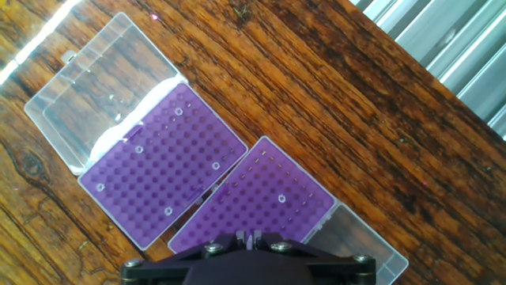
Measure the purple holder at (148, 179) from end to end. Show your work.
Actual size: about 12.2 cm
Edge pixels: (109, 216), (217, 115)
Size in the image = sqrt((217 - 109)^2 + (216 - 115)^2) = 148 px
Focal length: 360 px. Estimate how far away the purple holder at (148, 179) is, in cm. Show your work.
Distance from the camera = focal length * actual size / size in the image = 360 * 12.2 / 148 = 29.7 cm
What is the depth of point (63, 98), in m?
0.342
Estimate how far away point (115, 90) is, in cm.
34.4
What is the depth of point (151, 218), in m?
0.295
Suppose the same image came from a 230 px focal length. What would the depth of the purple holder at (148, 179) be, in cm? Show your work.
Distance from the camera = focal length * actual size / size in the image = 230 * 12.2 / 148 = 19.0 cm
